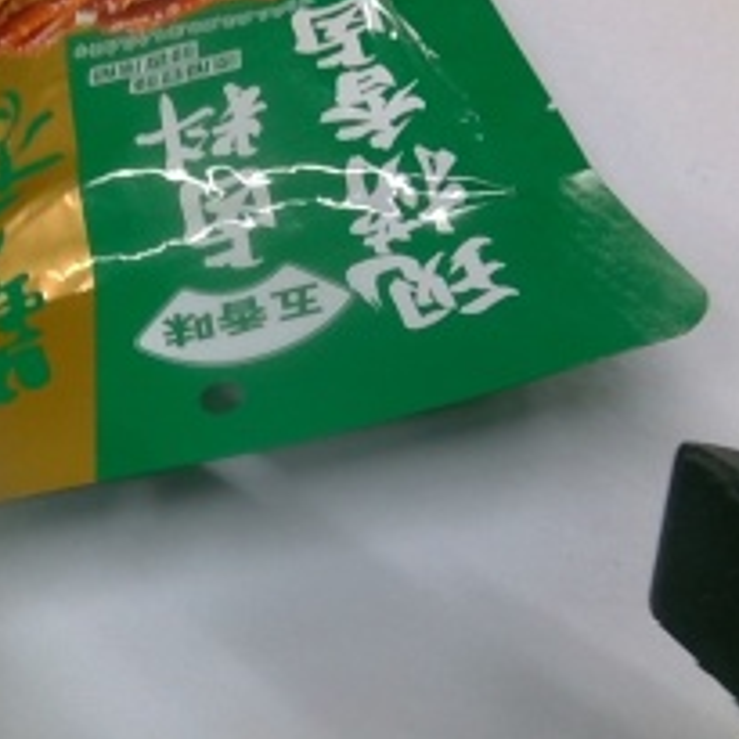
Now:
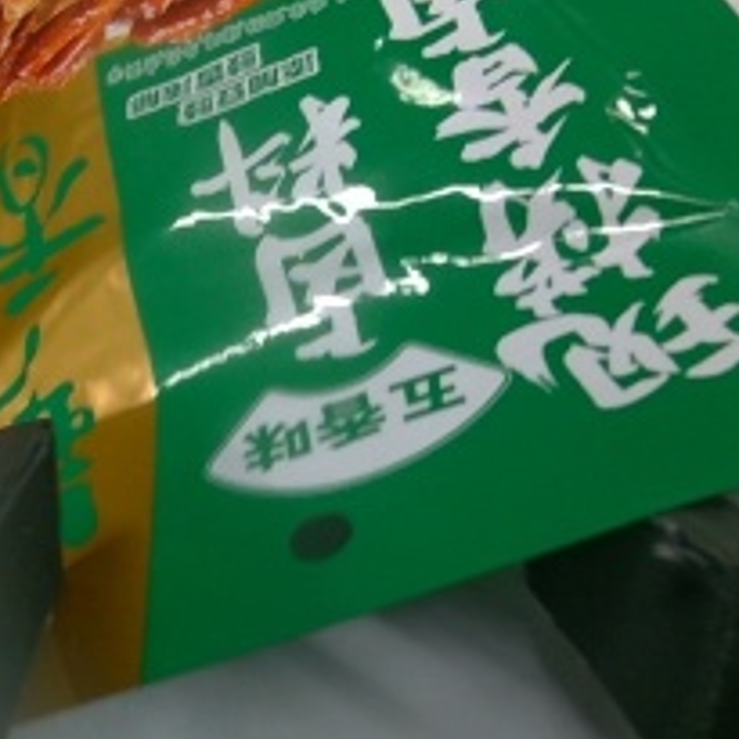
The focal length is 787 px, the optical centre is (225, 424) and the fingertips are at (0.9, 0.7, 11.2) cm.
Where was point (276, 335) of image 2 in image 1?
[191, 248]
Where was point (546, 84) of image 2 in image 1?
[399, 95]
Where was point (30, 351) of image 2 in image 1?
out of view
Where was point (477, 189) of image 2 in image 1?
[344, 159]
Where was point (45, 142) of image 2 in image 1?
[18, 96]
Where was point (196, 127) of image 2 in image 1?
[143, 97]
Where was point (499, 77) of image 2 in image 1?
[368, 86]
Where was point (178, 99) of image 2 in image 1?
[130, 74]
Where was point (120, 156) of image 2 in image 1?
[80, 112]
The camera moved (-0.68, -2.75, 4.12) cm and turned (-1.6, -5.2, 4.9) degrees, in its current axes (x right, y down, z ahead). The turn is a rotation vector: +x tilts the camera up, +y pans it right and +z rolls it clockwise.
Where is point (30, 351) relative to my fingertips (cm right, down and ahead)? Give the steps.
Same point in image 1: out of view, so can't triangulate
Estimated depth ~ 12.0 cm
Right of the camera = (x - centre x) * depth / focal length = (30 - 225) * 12.0 / 787 = -3.0 cm
Down from the camera = (y - centre y) * depth / focal length = (351 - 424) * 12.0 / 787 = -1.1 cm
Offset = (right, down, depth) - fingertips = (-3.0, -1.1, 12.0) - (0.9, 0.7, 11.2) = (-3.9, -1.8, 0.8) cm
If I closed now, would that point be between the fingertips? maybe
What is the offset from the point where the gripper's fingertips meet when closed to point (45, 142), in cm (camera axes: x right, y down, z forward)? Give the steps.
Same point in image 1: (18, 96)
Lens distortion: small
Corrected for the turn = (18, 96) rotated by (1.6, 5.2, -4.9) degrees = (63, 93)
Parallax in y = 93 - 142 = -49 px
Pixels from centre = 93 - 424 = -331 px
Depth = (focal length * move down - pixels from centre * move ahead) / parallax = (787 * (-2.75) - (-331) * 4.12) / (-49) = (-2164.25 - (-1363.72)) / (-49) = -800.53 / (-49) = 16.3 cm
Right of the camera = (x - centre x) * depth / focal length = (45 - 225) * 16.3 / 787 = -3.7 cm
Down from the camera = (y - centre y) * depth / focal length = (142 - 424) * 16.3 / 787 = -5.8 cm
Offset = (right, down, depth) - fingertips = (-3.7, -5.8, 16.3) - (0.9, 0.7, 11.2) = (-4.6, -6.5, 5.1) cm
If I closed now, would that point be between the fingertips? no
